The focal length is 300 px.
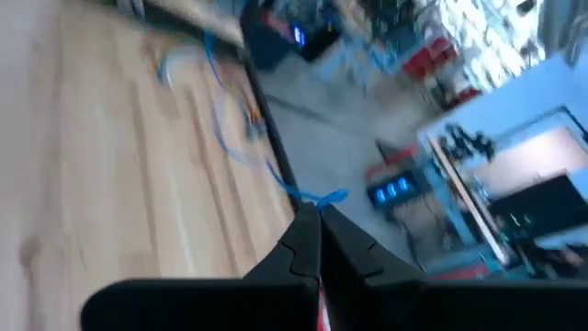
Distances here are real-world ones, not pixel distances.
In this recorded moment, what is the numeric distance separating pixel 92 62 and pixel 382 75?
15.155ft

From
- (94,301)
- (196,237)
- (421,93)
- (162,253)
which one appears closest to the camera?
(94,301)

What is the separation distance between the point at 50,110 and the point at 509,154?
4.142 metres

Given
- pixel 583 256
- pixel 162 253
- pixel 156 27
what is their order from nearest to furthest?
1. pixel 162 253
2. pixel 156 27
3. pixel 583 256

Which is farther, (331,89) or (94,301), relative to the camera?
(331,89)

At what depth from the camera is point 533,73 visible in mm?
3516

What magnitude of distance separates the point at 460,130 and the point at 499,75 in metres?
0.842

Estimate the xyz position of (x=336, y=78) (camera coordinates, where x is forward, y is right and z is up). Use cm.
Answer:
(395.7, 58.6, 113.7)

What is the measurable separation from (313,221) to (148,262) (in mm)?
368

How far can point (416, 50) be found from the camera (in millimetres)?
3881

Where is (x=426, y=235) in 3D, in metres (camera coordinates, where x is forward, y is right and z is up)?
(3.381, 1.538, -0.831)

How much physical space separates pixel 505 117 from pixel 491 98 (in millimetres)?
283

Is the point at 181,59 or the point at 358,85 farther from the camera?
the point at 358,85

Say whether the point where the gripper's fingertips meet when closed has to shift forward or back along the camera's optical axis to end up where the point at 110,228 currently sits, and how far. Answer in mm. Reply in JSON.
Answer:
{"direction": "forward", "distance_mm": 258}

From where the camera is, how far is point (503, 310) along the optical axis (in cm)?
3.4

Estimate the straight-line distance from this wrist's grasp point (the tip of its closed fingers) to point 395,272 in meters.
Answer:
0.053

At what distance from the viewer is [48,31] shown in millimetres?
449

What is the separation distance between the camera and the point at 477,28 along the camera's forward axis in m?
3.711

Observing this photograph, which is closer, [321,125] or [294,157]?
[294,157]

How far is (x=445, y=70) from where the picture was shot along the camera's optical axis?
4007mm

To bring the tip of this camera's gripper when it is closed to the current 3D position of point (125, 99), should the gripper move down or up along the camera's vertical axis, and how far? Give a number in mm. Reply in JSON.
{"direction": "up", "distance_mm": 124}

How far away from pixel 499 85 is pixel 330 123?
2.387 metres

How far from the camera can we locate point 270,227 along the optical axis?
566 millimetres

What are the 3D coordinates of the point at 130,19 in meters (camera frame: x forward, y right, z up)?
(0.587, -0.325, 0.288)

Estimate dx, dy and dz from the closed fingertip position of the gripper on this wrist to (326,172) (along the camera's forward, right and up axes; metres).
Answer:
(2.373, 0.271, -0.056)

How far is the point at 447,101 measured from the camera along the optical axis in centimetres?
405.1

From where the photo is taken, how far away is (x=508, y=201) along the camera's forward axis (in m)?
2.937
